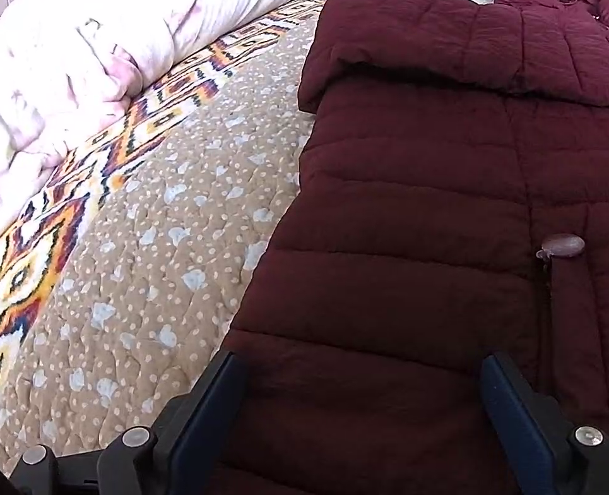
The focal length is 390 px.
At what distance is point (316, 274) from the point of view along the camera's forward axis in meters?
0.14

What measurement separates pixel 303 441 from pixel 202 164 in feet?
0.71

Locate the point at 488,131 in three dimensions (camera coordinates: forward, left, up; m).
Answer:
(0.169, -0.089, 0.058)

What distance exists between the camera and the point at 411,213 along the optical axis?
0.463 feet

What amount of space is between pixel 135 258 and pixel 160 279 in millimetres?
33

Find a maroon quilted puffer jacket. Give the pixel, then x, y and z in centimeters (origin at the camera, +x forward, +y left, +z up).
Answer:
[587,162], at (13.9, -12.6, 4.0)

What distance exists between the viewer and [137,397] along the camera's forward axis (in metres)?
0.15

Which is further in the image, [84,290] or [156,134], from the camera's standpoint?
[156,134]

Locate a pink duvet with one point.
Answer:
(38, 85)

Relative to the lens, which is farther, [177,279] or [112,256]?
[112,256]

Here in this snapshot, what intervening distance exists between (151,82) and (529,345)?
2.099 feet

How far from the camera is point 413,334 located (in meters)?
0.11

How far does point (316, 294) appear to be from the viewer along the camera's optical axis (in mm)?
128

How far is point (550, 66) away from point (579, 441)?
0.21 meters

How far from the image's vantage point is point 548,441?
59 mm

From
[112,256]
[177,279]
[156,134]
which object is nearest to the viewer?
[177,279]

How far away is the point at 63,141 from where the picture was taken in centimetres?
45.3

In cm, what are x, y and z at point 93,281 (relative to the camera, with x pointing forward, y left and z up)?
(21.5, 13.2, -2.0)

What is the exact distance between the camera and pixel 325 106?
0.732 feet
